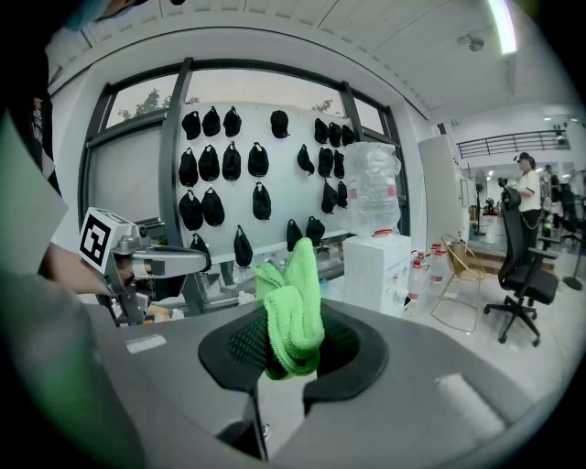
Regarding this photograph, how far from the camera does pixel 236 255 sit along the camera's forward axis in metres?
0.948

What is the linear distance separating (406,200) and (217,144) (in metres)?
2.320

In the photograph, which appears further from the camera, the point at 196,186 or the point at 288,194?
the point at 288,194

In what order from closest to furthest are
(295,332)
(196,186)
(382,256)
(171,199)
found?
(295,332) → (382,256) → (171,199) → (196,186)

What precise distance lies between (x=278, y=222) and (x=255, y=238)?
223 mm

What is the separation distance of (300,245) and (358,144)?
75.8 centimetres

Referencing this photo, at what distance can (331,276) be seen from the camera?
123.7cm

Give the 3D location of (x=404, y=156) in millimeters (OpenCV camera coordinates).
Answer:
(1588, -1094, 1541)

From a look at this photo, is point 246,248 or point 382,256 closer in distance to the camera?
point 382,256

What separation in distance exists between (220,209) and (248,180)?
29.7cm

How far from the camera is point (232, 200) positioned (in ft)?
3.055

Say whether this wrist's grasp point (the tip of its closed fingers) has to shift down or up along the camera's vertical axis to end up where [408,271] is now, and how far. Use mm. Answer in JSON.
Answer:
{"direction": "down", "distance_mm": 189}

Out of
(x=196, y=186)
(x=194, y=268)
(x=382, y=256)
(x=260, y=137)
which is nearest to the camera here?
(x=194, y=268)

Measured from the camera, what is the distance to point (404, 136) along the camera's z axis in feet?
4.772

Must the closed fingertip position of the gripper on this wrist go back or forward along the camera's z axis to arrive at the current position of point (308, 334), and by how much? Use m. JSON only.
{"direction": "back", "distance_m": 0.028}

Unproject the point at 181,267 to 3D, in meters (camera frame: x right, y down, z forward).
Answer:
(-0.151, 0.047, 0.152)

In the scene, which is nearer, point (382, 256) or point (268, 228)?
point (382, 256)

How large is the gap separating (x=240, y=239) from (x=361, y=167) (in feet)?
2.867

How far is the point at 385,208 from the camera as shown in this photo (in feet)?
1.973

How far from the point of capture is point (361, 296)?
699 mm

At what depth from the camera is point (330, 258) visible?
138.8 cm

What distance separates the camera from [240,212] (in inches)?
37.83

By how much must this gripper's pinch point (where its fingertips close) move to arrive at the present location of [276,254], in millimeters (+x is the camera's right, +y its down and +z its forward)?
(-157, 147, 1105)

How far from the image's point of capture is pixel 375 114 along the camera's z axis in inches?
58.43

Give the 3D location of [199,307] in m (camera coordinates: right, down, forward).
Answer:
(-0.760, 0.604, 0.893)

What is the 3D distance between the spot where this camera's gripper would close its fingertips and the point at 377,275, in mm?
646

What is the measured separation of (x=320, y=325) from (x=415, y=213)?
2.246 m
